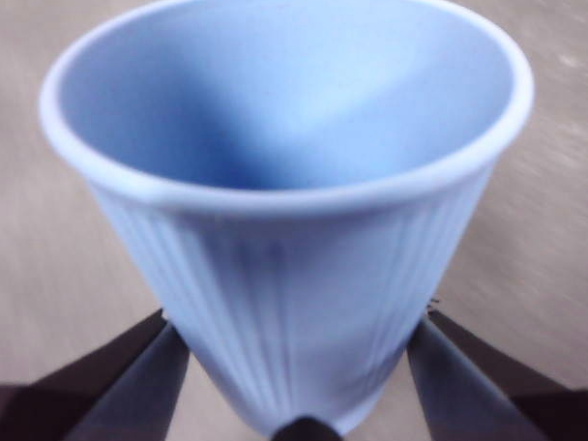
The estimated depth of point (x=242, y=151) from the camera is 5 in.
From where the picture was taken, point (x=207, y=91) is about 4 in away.
The ribbed blue cup near (x=292, y=234) is at a depth of 2 in.
Of point (x=98, y=122) and point (x=586, y=54), nearest the camera position is point (x=98, y=122).
From the camera's viewpoint, the closer of point (x=313, y=287) and point (x=420, y=347) is point (x=313, y=287).
In camera coordinates, point (x=291, y=351) has a depth of 3 in.
The Euclidean distance from the ribbed blue cup near (x=292, y=234) to point (x=98, y=122) measures 2 in.
